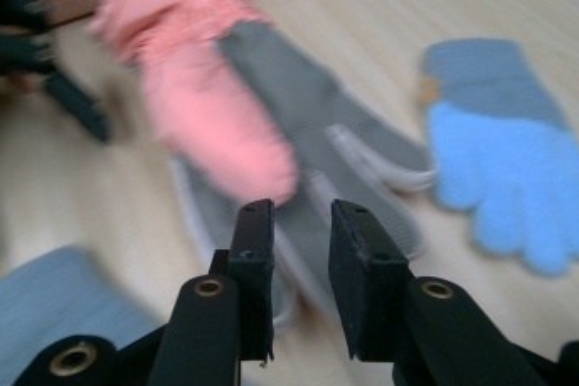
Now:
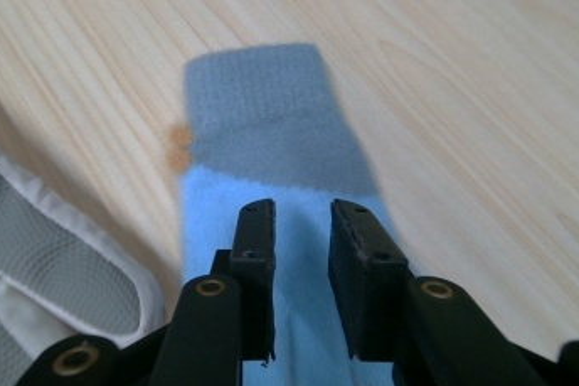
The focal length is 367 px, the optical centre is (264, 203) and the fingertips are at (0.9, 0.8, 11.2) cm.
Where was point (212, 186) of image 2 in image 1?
[451, 114]
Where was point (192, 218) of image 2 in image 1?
[438, 132]
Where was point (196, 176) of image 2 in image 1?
[440, 107]
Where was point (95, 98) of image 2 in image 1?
[361, 63]
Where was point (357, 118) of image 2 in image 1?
[550, 87]
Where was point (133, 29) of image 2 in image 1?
[382, 29]
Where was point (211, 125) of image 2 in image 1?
[449, 81]
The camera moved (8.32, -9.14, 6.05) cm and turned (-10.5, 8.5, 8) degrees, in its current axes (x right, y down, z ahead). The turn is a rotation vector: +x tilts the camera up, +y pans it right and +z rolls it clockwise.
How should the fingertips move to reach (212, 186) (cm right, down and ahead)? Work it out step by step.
In image 1: (451, 114)
Lens distortion: small
Without the rotation = (451, 114) rotated by (10.5, -8.5, -8) degrees = (378, 24)
Parallax in x = 378 - 212 = 166 px
Pixels from centre = 378 - 264 = 114 px
Depth = (focal length * move right - pixels from centre * move ahead) / parallax = (367 * 8.32 - 114 * 6.05) / 166 = (3053.44 - 689.7) / 166 = 2363.74 / 166 = 14.2 cm
Right of the camera = (x - centre x) * depth / focal length = (212 - 264) * 14.2 / 367 = -2.0 cm
Down from the camera = (y - centre y) * depth / focal length = (186 - 203) * 14.2 / 367 = -0.7 cm
Offset = (right, down, depth) - fingertips = (-2.0, -0.7, 14.2) - (0.9, 0.8, 11.2) = (-2.9, -1.5, 3.0) cm
Between the fingers? no
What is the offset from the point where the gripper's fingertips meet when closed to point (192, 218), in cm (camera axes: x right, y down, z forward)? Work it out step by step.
In image 1: (438, 132)
Lens distortion: small
Without the rotation = (438, 132) rotated by (10.5, -8.5, -8) degrees = (367, 45)
Parallax in x = 367 - 192 = 175 px
Pixels from centre = 367 - 264 = 103 px
Depth = (focal length * move right - pixels from centre * move ahead) / parallax = (367 * 8.32 - 103 * 6.05) / 175 = (3053.44 - 623.15) / 175 = 2430.29 / 175 = 13.9 cm
Right of the camera = (x - centre x) * depth / focal length = (192 - 264) * 13.9 / 367 = -2.7 cm
Down from the camera = (y - centre y) * depth / focal length = (218 - 203) * 13.9 / 367 = 0.6 cm
Offset = (right, down, depth) - fingertips = (-2.7, 0.6, 13.9) - (0.9, 0.8, 11.2) = (-3.6, -0.2, 2.7) cm
Between the fingers? no
